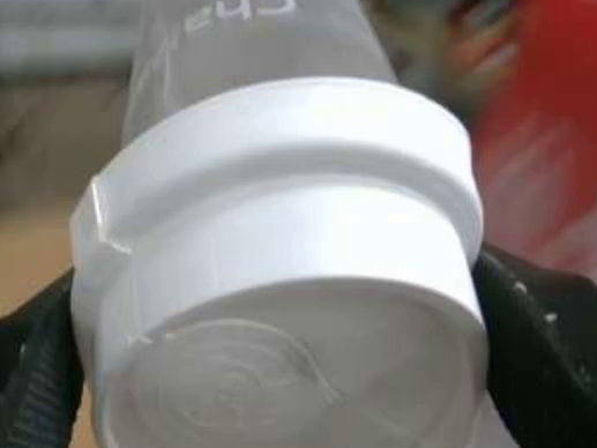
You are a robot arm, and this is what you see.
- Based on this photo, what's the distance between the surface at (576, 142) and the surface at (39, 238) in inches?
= 15.8
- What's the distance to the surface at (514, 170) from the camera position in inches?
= 13.5
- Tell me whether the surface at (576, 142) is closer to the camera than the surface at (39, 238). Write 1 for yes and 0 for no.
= 1
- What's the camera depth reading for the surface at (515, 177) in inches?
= 13.4
